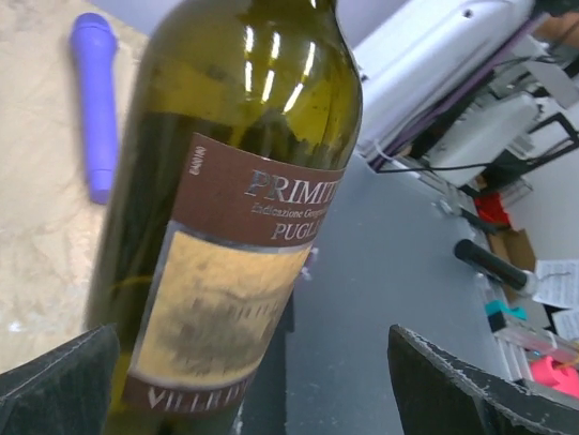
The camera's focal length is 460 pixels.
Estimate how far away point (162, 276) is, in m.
0.135
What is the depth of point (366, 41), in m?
0.368
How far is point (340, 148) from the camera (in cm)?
13.3
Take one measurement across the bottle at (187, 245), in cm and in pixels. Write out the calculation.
Actual size ~ 6.4 cm
Endpoints: (104, 226), (299, 271)
Apparent size = sqrt((299 - 104)**2 + (271 - 226)**2) = 200 px
